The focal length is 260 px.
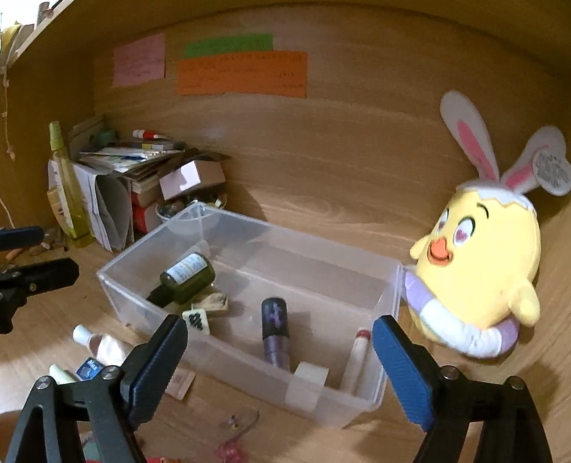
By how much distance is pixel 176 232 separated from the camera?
0.969 feet

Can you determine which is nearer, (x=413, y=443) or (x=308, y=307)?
(x=413, y=443)

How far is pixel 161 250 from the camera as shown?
0.275 meters

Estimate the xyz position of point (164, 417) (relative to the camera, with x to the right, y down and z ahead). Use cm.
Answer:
(-10.3, 15.7, 16.2)

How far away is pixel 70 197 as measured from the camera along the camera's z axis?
12.23 inches

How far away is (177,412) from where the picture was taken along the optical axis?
170mm

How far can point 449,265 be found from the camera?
20.6cm

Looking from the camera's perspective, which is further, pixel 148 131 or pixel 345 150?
pixel 148 131

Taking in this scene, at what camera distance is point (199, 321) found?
0.236 metres

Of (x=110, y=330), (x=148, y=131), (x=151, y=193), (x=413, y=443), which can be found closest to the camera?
(x=413, y=443)

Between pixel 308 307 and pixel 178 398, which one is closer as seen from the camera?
pixel 178 398

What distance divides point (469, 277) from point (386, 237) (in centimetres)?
17.5

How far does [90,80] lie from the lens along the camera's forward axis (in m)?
0.377

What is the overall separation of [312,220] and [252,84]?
21.5 centimetres

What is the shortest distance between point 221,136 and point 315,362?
0.332 metres

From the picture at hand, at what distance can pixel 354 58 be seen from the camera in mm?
258

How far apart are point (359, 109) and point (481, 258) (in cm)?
21.9

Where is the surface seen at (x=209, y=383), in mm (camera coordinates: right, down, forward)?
(-68, 137, 201)

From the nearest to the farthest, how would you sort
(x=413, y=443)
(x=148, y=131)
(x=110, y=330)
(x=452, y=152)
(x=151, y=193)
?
1. (x=413, y=443)
2. (x=110, y=330)
3. (x=452, y=152)
4. (x=151, y=193)
5. (x=148, y=131)

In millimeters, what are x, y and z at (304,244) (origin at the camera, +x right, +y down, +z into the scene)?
(20, 14, 284)

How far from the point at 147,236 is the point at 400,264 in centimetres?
26.9

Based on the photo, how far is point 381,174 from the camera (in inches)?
12.58

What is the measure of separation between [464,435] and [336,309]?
253 millimetres
